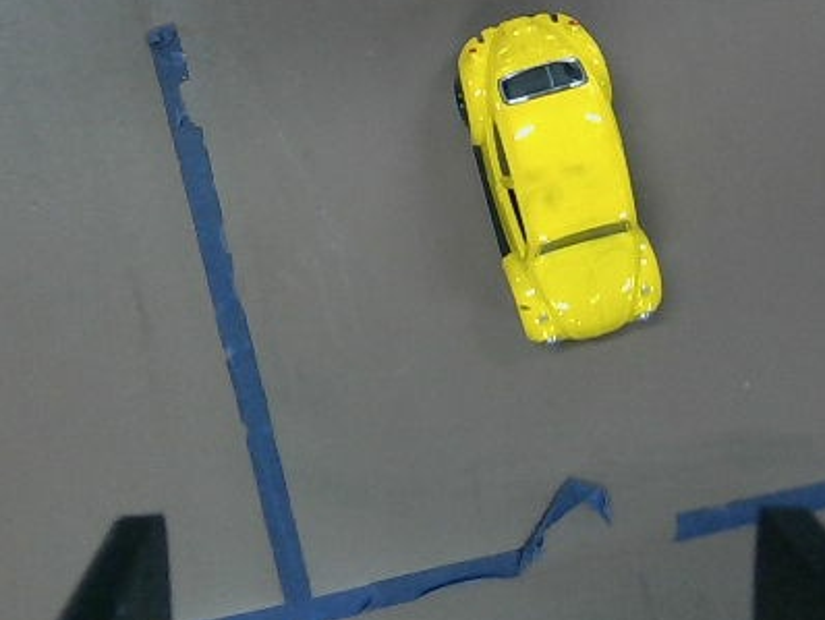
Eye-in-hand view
the car at [531, 73] max extent: 4.2 inches.
